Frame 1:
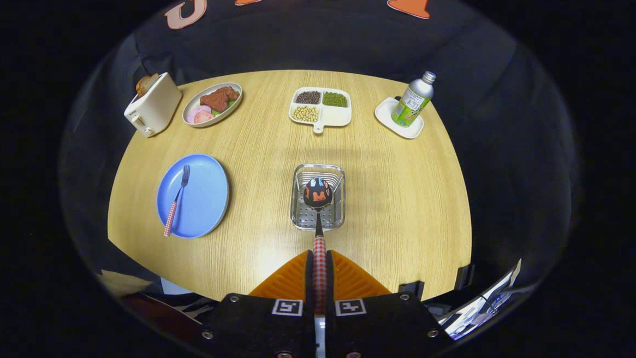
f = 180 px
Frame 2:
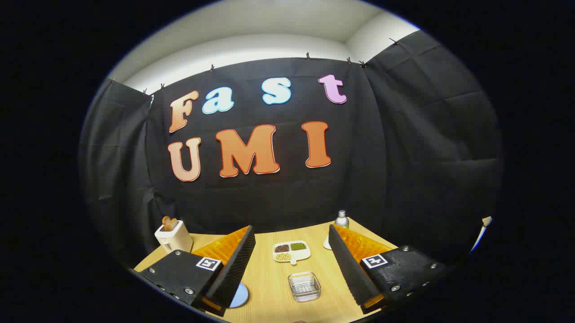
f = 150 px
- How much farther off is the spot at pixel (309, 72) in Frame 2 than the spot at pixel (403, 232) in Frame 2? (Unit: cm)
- Just about 15.2 centimetres.
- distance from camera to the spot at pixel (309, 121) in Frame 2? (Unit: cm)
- It's about 86.2 centimetres away.
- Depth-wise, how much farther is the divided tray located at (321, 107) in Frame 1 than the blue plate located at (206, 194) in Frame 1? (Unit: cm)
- Roughly 8.5 centimetres farther from the camera.
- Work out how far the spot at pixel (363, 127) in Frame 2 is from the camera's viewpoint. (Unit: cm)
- 89.6 centimetres.
